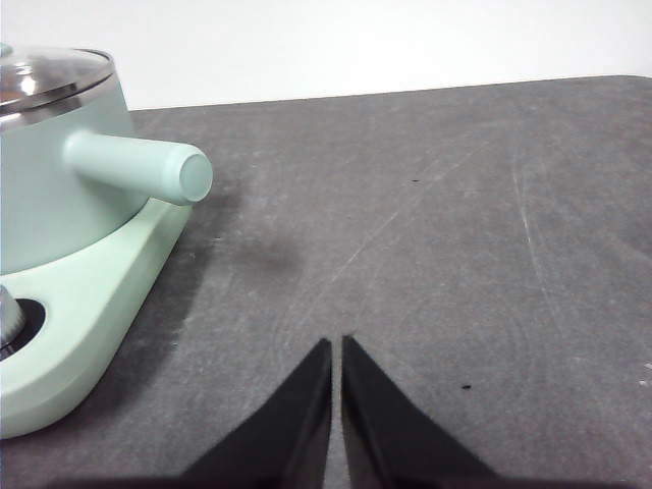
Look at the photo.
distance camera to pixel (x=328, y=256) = 14.0 in
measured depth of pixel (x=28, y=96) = 9.4 in
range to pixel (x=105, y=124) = 11.0 in
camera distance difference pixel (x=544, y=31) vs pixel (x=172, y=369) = 14.6 in
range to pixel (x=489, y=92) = 26.0 in
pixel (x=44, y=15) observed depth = 25.0 in
